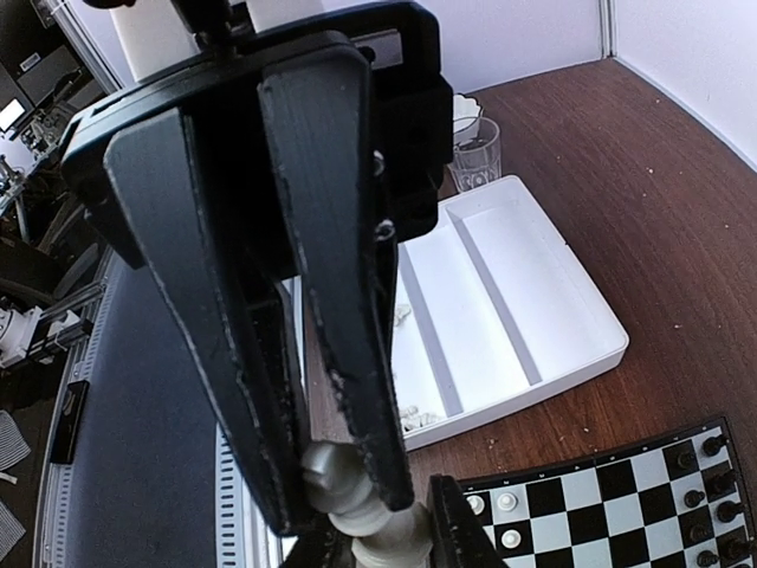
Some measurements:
[INFO] required fingertip move to reach the chessboard at (660, 502): 23 cm right; 18 cm down; 9 cm forward
